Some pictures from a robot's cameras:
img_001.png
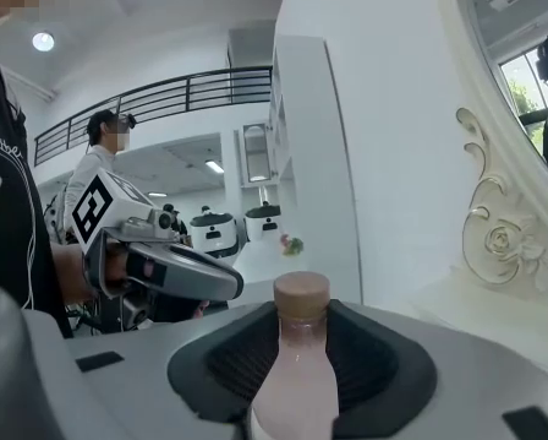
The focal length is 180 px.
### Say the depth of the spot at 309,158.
0.7 m.

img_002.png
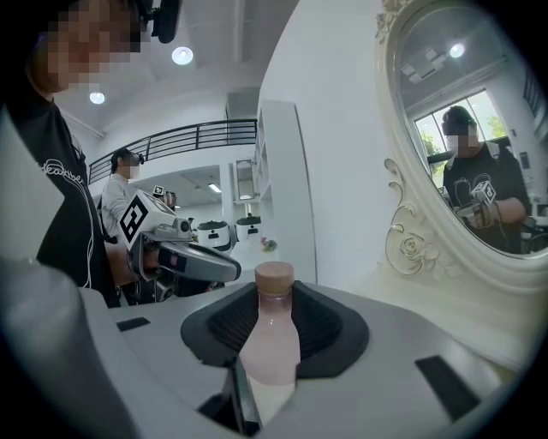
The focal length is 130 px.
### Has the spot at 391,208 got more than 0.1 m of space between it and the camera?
Yes.

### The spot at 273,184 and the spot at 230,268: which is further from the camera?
The spot at 273,184.

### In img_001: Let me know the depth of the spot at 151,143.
2.7 m.

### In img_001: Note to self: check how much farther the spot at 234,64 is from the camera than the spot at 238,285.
3.0 m.

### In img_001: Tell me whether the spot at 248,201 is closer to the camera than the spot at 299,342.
No.

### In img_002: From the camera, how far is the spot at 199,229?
1.9 m.

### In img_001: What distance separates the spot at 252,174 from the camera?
1.7 m.

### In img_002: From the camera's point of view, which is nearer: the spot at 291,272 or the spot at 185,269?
The spot at 291,272.

